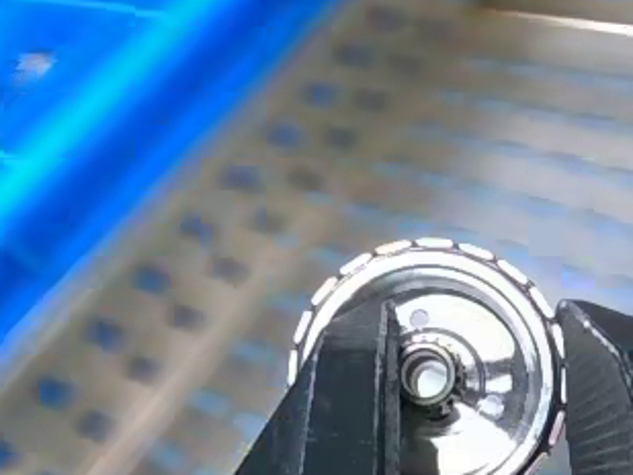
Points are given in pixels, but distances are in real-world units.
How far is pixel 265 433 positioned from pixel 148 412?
4.46 inches

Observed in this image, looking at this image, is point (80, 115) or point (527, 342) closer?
point (527, 342)

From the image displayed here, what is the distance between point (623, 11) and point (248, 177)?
0.110 m

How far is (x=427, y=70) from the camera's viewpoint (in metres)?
0.221

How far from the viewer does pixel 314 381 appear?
75 mm

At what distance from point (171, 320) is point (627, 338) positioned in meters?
0.119

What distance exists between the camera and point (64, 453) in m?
0.167

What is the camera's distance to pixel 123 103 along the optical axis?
0.171 metres

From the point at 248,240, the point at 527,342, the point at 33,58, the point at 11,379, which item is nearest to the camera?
the point at 527,342

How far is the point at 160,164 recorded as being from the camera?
0.576ft

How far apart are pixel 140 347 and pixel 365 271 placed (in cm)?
8.4

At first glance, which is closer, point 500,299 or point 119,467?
point 500,299

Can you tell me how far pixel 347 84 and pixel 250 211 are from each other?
42mm

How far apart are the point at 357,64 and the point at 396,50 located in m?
0.014

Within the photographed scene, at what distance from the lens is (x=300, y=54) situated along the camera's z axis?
0.194 m

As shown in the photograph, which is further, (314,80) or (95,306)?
(314,80)

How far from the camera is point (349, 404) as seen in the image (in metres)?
0.072

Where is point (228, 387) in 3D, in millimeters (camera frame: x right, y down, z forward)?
(-20, 34, 186)

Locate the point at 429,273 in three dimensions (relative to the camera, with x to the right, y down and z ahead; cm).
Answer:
(1.5, 0.5, 10.3)

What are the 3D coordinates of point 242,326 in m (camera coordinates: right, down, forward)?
(-0.017, 0.021, 0.194)

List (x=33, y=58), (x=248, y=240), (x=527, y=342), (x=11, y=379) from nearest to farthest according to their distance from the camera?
(x=527, y=342)
(x=11, y=379)
(x=248, y=240)
(x=33, y=58)

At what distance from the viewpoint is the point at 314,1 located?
196mm

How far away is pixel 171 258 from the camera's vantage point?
17.6 cm
